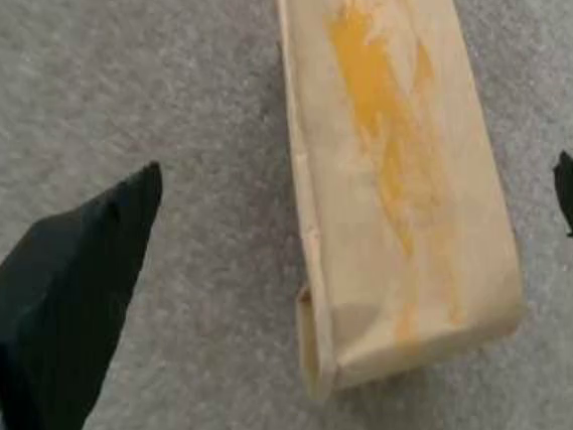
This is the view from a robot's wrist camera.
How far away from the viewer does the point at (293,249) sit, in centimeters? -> 23.9 cm
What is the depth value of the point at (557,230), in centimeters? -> 28.9 cm
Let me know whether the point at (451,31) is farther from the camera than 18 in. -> No
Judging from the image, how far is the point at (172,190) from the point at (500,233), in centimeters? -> 14.3 cm
